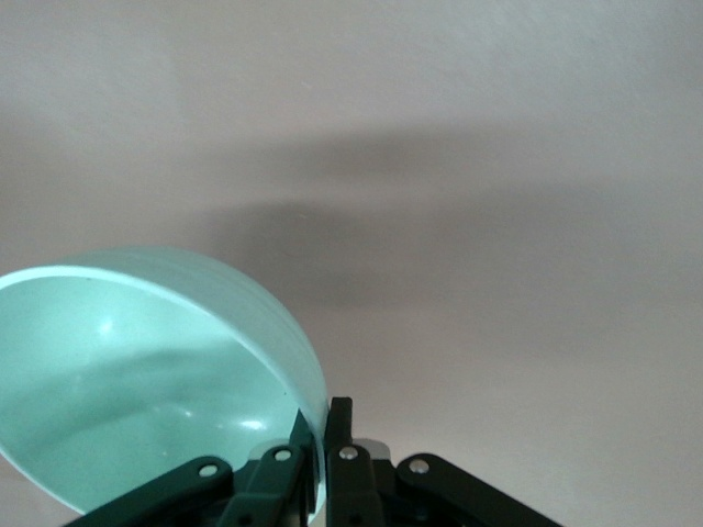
Work out whether the point at [468, 198] or the point at [31, 403] is the more distant one. Return JSON.
Answer: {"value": "point at [468, 198]"}
Quick one: depth of the point at [523, 488] in cm? Return JSON.
Answer: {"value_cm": 37.1}
What's the z-distance of the point at [80, 79] from the camera in cm? Return JSON.
Answer: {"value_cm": 31.8}
The point at [140, 464]: more than 8.9 centimetres from the lens or not? Return JSON.
Answer: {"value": true}
What's the depth to the point at [469, 190] in cm? Return JSON.
Answer: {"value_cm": 28.7}
What's the depth of the point at [144, 346] in this frame in cm? Return JSON.
Answer: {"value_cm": 18.3}
